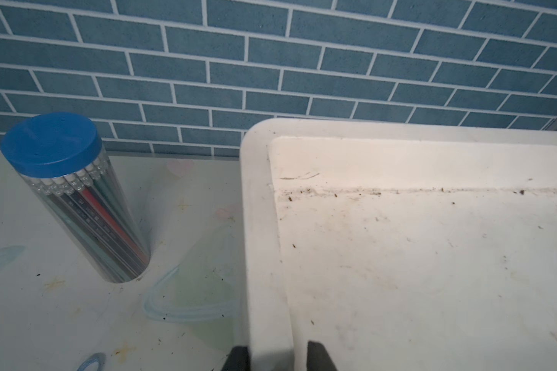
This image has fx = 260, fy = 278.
What is the longest measurement of the pencil tube at x=76, y=195?
=> 20.4cm
Estimate the distance from the camera to the pencil tube at x=76, y=195.
=> 23.3cm
